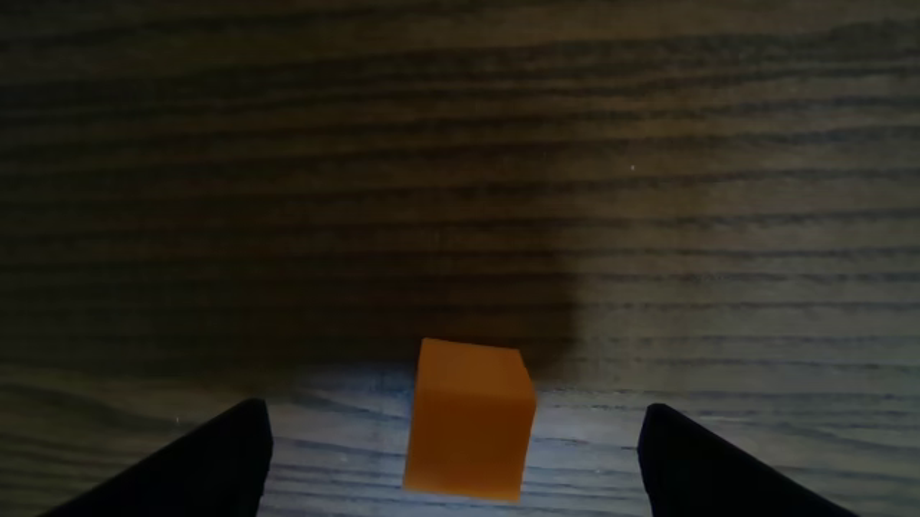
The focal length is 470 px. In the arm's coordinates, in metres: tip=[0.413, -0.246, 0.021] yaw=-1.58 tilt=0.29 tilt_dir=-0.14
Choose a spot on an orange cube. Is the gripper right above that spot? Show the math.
Orange cube: pixel (467, 417)
Spot straight below the gripper: (451, 428)
Error right in the picture ≈ 0.004 m
Error up in the picture ≈ 0.002 m
Picture right, in the arm's axes = (cos(yaw), sin(yaw)) = (cos(-1.58), sin(-1.58)) = (-0.009, -1.000)
Picture up, in the arm's axes = (-sin(yaw), cos(yaw)) = (1.000, -0.009)
Move = error right × picture right + error up × picture up = 0.004 × (-0.009, -1.000) + 0.002 × (1.000, -0.009) = (0.002, -0.004) m
New position = tip + move = (0.413, -0.246) + (0.002, -0.004) = (0.415, -0.250) m
Length of the move = √(0.002² + (-0.004)²) = 0.004 m
Lined up (within 0.02 m)? 0.004 < 0.02, so yes
